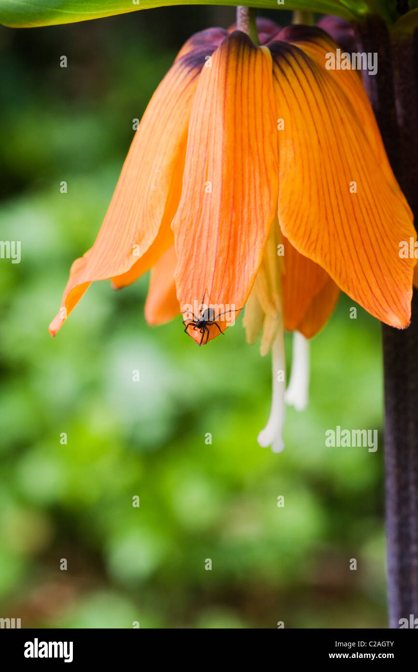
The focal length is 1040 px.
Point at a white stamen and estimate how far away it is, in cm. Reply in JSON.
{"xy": [277, 397], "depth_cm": 20.3}
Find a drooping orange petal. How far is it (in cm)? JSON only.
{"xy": [226, 179], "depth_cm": 16.7}
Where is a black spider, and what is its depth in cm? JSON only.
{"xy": [204, 321], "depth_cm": 16.4}
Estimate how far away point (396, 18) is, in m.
0.170
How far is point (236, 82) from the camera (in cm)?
17.2
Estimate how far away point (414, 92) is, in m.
0.174
